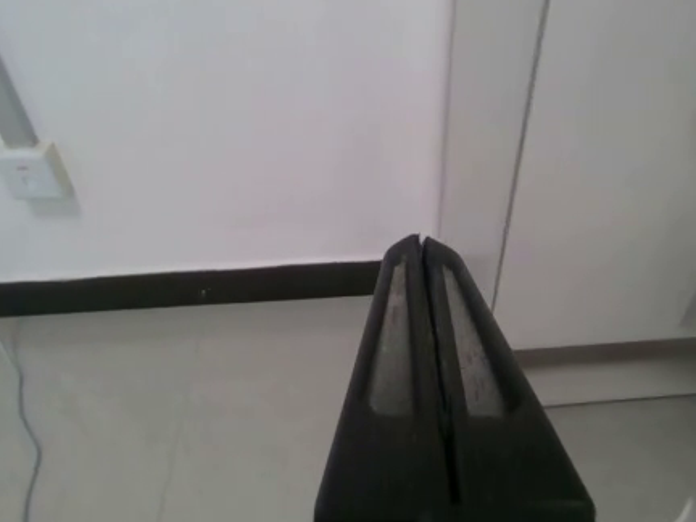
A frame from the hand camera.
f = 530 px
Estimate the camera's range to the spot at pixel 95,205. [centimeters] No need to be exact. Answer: 68 centimeters from the camera.
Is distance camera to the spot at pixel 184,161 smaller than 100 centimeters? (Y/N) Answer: Y
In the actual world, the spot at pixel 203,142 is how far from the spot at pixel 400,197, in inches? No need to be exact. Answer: They're about 10 inches apart.
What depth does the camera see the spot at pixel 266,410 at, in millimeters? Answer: It's 657 millimeters away.
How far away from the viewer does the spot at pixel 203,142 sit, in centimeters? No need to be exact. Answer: I'd say 64 centimeters.
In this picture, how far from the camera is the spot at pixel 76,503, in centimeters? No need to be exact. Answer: Looks like 58 centimeters.
